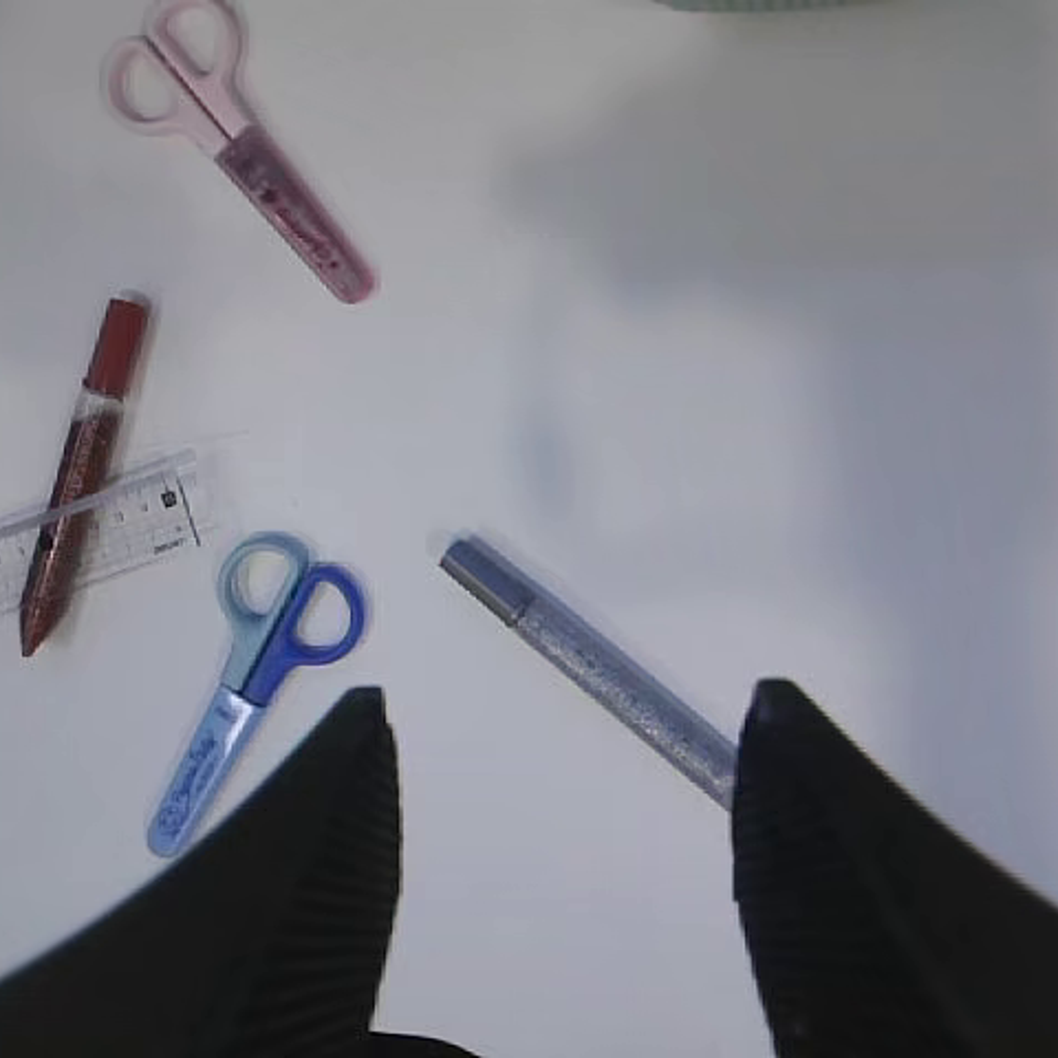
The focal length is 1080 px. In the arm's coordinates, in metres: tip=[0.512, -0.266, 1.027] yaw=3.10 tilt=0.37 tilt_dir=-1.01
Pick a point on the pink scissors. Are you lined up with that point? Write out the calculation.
Pink scissors: pixel (206, 111)
Where the gripper would land: (701, 481)
Error right in the image ≈ -0.171 m
Error up in the image ≈ 0.123 m
Image right, in the arm's axes = (cos(yaw), sin(yaw)) = (cos(3.10), sin(3.10)) = (-0.999, 0.042)
Image up, in the arm's axes = (-sin(yaw), cos(yaw)) = (-0.042, -0.999)
Move = error right * image right + error up * image up = -0.171 * (-0.999, 0.042) + 0.123 * (-0.042, -0.999) = (0.166, -0.130) m
Target = tip + move = (0.512, -0.266) + (0.166, -0.130) = (0.678, -0.396) m
Distance to move = sqrt(0.166^2 + (-0.130)^2) = 0.211 m
Lined up (within 0.02 m)? 0.211 >= 0.02, so no
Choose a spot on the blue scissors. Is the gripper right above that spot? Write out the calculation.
Blue scissors: pixel (270, 649)
Where the gripper would land: (701, 481)
Error right in the image ≈ -0.148 m
Error up in the image ≈ -0.061 m
Image right, in the arm's axes = (cos(yaw), sin(yaw)) = (cos(3.10), sin(3.10)) = (-0.999, 0.042)
Image up, in the arm's axes = (-sin(yaw), cos(yaw)) = (-0.042, -0.999)
Move = error right * image right + error up * image up = -0.148 * (-0.999, 0.042) + (-0.061) * (-0.042, -0.999) = (0.150, 0.055) m
Target = tip + move = (0.512, -0.266) + (0.150, 0.055) = (0.662, -0.211) m
Distance to move = sqrt(0.150^2 + 0.055^2) = 0.160 m
Lined up (within 0.02 m)? 0.160 >= 0.02, so no
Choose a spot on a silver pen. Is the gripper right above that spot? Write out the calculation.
Silver pen: pixel (583, 655)
Where the gripper would land: (701, 481)
Error right in the image ≈ -0.036 m
Error up in the image ≈ -0.057 m
Image right, in the arm's axes = (cos(yaw), sin(yaw)) = (cos(3.10), sin(3.10)) = (-0.999, 0.042)
Image up, in the arm's axes = (-sin(yaw), cos(yaw)) = (-0.042, -0.999)
Move = error right * image right + error up * image up = -0.036 * (-0.999, 0.042) + (-0.057) * (-0.042, -0.999) = (0.038, 0.055) m
Target = tip + move = (0.512, -0.266) + (0.038, 0.055) = (0.550, -0.211) m
Distance to move = sqrt(0.038^2 + 0.055^2) = 0.067 m
Lined up (within 0.02 m)? 0.067 >= 0.02, so no
